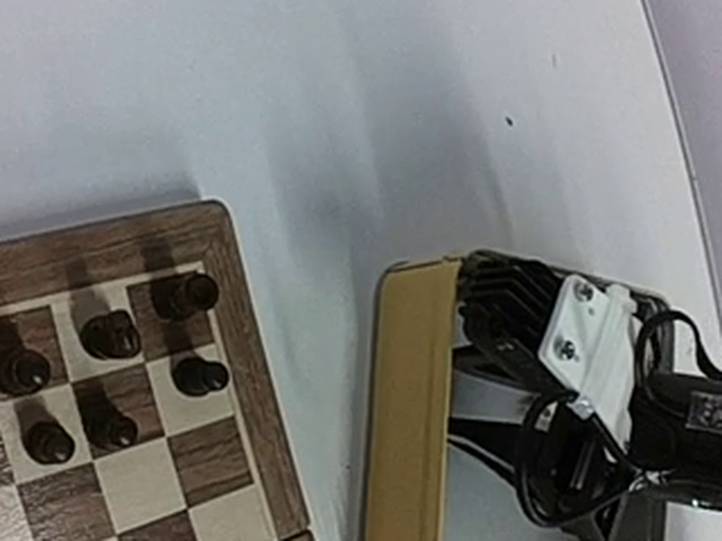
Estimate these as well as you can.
The spot at pixel (653, 176): less than 30 cm from camera? Answer in JSON.
=> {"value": false}
How far back from the lens is the spot at pixel (37, 343)? Report lengths in cm. Answer in JSON.
=> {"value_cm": 26.2}
Which is at less depth: the spot at pixel (560, 291) or the spot at pixel (673, 134)? Answer in JSON.
=> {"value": "spot at pixel (560, 291)"}
Is the spot at pixel (269, 530) further away from the camera than the spot at pixel (341, 352)? Answer in JSON.
=> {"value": false}
Checking: how far is the spot at pixel (653, 176) from the spot at pixel (560, 291)? Report lengths in cm. Answer in JSON.
=> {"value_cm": 31.7}
